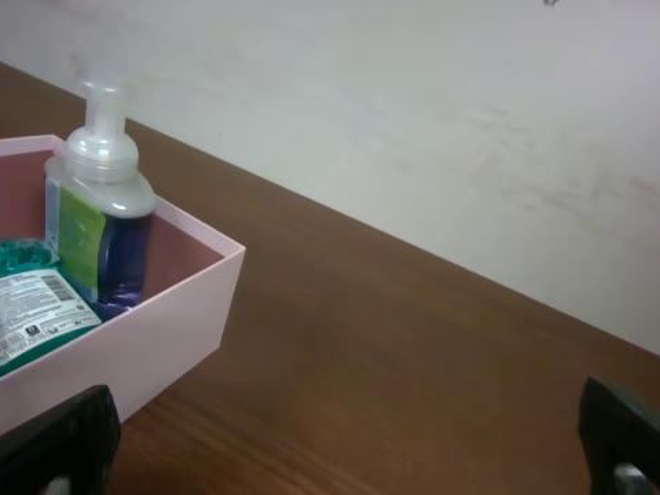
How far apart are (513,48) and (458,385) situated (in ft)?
1.255

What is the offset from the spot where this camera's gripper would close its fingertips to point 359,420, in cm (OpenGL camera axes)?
(2.1, -9.2, -23.2)

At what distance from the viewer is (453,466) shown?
31.7 cm

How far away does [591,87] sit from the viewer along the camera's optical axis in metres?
0.500

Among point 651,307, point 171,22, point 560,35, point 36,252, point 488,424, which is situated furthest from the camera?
point 171,22

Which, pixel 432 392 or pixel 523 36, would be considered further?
pixel 523 36

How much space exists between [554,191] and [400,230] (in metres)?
0.204

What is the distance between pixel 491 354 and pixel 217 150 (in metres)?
0.475

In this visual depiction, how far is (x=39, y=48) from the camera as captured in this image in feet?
2.289

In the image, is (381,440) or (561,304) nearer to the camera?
(381,440)

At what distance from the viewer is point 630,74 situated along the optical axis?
1.591 feet

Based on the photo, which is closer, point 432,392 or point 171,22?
point 432,392

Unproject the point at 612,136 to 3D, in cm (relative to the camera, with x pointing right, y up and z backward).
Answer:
(32.9, 12.9, -51.3)

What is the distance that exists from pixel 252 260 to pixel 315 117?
249 millimetres

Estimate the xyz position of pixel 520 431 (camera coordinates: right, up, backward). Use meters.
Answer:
(0.161, -0.155, -0.375)

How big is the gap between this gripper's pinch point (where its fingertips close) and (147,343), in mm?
183

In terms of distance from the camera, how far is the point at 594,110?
1.667 ft

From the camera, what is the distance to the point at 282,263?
48.0 cm

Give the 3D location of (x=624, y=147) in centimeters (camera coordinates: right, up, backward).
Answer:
(34.4, 11.6, -51.3)

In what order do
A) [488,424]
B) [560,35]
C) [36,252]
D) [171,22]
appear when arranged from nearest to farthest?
[36,252], [488,424], [560,35], [171,22]

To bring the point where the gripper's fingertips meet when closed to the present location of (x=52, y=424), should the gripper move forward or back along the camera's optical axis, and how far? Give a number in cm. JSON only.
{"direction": "back", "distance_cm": 2.1}

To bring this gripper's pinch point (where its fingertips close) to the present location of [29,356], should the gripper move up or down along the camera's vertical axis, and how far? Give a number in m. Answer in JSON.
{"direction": "down", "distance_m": 0.025}

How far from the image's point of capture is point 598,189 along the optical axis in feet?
1.768

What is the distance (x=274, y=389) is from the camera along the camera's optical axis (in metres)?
0.325

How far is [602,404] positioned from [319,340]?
32.0 centimetres

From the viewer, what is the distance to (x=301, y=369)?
0.352 metres

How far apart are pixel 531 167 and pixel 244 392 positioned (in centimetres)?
44.1
